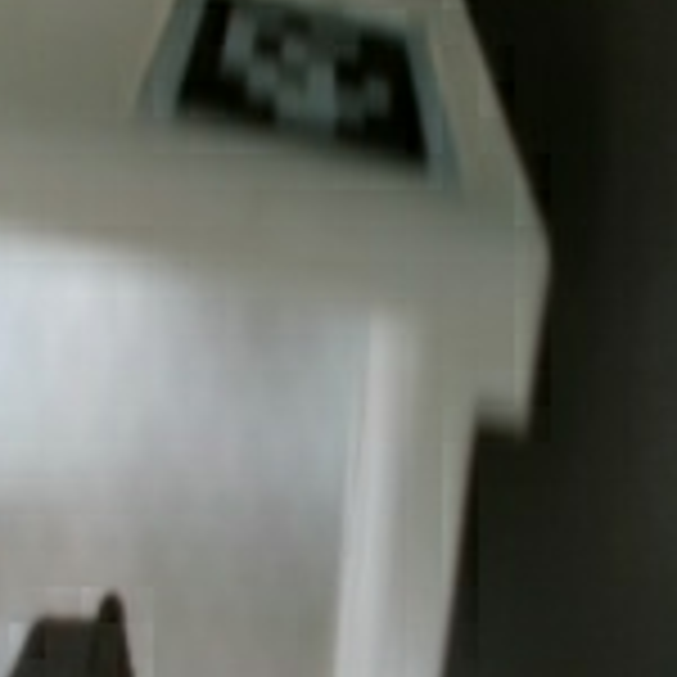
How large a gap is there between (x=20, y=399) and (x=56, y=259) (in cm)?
1.5

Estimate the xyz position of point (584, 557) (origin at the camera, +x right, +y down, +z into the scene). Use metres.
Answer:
(0.042, 0.021, 0.122)

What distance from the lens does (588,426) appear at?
115 millimetres

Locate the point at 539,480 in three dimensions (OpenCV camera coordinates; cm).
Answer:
(3.4, 1.3, 11.8)

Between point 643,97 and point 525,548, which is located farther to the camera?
point 525,548

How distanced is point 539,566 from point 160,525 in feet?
0.209

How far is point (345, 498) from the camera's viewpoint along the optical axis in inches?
4.58

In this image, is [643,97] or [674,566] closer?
[643,97]

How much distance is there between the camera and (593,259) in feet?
0.353

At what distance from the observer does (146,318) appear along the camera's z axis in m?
0.107

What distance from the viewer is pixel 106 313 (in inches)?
4.22

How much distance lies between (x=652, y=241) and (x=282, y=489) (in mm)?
62

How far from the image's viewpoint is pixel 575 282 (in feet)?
0.357

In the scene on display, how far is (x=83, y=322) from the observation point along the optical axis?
0.353 feet

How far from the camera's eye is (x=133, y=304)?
4.20 inches

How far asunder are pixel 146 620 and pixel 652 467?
8.5cm

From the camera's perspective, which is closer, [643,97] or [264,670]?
[643,97]

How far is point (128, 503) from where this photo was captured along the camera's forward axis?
0.116 metres

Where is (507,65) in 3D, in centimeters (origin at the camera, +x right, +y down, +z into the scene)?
(2.4, -2.2, 10.0)

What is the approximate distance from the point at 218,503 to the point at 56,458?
0.082ft
